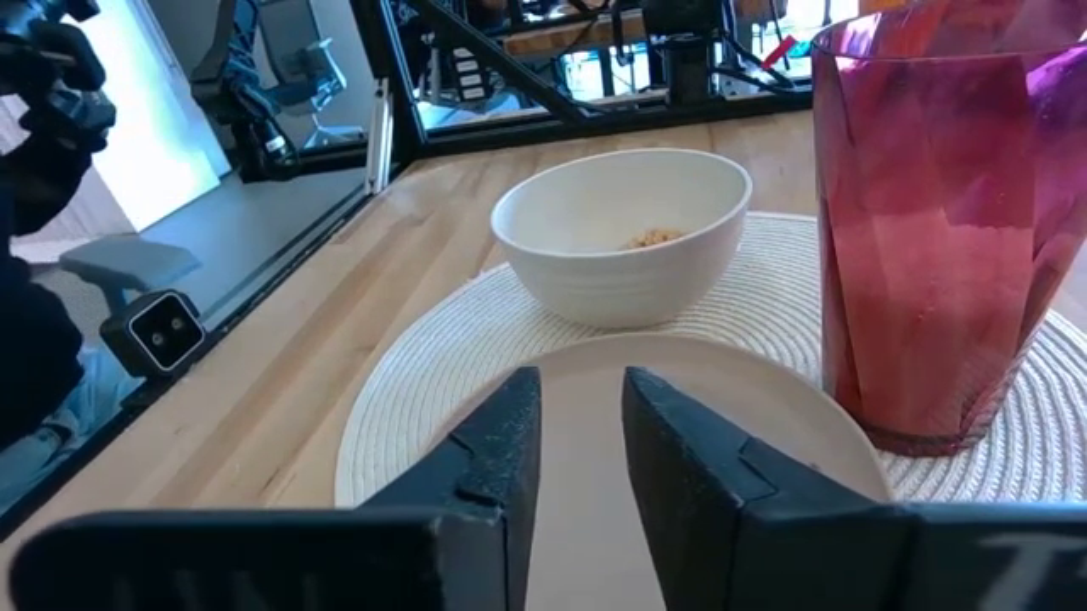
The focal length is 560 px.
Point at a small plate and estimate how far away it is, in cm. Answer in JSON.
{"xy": [590, 574], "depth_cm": 20.5}
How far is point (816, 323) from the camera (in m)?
0.302
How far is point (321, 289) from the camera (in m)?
0.459
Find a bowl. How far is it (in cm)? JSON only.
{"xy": [568, 218], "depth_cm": 38.4}
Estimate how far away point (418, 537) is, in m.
0.035
